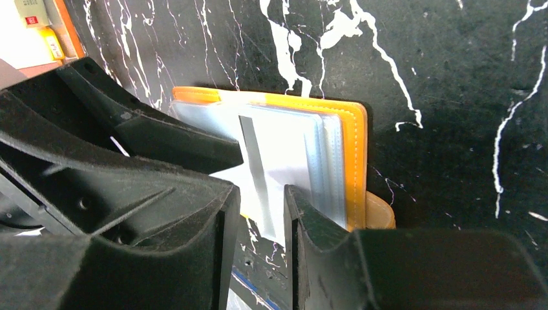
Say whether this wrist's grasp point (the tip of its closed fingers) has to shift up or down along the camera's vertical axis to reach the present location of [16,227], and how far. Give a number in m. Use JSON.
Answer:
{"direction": "down", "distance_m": 0.024}

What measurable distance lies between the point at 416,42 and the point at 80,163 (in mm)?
148

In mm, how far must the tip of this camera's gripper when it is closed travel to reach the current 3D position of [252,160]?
27

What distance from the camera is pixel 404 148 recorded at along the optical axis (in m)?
0.108

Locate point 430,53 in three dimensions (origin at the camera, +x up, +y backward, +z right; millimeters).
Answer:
(33, -88, 49)

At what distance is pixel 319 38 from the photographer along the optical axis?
11.4 centimetres

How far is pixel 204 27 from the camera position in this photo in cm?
16.8

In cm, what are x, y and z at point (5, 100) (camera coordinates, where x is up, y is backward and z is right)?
(2.6, -12.4, -12.0)

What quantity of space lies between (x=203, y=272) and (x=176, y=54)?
0.177 m

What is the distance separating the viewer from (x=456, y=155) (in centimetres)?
9.5

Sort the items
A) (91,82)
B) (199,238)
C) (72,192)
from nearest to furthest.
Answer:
1. (199,238)
2. (72,192)
3. (91,82)

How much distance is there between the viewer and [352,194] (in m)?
0.130

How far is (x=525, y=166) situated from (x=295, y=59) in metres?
0.093

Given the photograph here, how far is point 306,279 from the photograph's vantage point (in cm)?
7.2

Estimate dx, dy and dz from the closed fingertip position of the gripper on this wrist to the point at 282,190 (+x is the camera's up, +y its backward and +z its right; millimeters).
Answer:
(-1, -12, 12)

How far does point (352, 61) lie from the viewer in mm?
108

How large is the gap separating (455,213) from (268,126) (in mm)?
91

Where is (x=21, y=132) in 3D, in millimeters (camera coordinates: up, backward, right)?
(11, -121, -110)

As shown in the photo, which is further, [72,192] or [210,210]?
[72,192]

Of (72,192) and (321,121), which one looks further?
(72,192)

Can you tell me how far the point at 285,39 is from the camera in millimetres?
127

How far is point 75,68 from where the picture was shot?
0.164 metres

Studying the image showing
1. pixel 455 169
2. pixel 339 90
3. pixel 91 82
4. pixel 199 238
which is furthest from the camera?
pixel 91 82

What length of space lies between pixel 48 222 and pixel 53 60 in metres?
0.399

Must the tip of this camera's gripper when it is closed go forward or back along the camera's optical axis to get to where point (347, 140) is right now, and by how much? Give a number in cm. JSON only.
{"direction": "back", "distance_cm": 2.9}

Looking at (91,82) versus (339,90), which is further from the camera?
(91,82)

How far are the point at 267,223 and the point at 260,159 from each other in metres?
0.050
